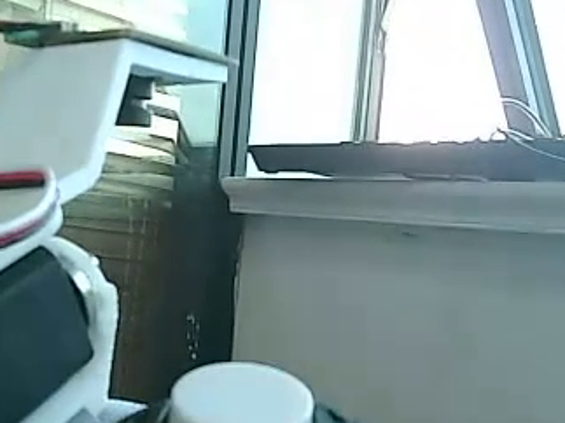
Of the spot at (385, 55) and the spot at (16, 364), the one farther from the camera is the spot at (385, 55).
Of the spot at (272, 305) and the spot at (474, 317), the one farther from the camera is the spot at (272, 305).
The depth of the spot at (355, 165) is 57.8 centimetres.
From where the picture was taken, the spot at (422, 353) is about 54.7 centimetres away.
